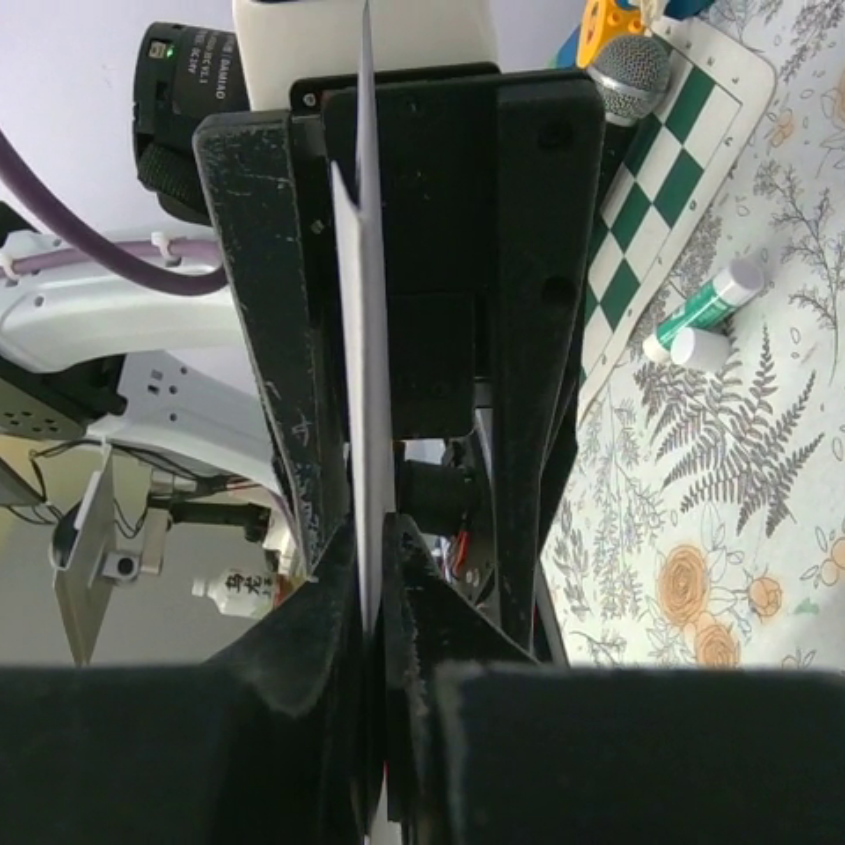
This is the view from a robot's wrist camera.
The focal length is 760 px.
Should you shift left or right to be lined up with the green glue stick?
right
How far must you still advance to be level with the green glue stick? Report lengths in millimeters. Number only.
197
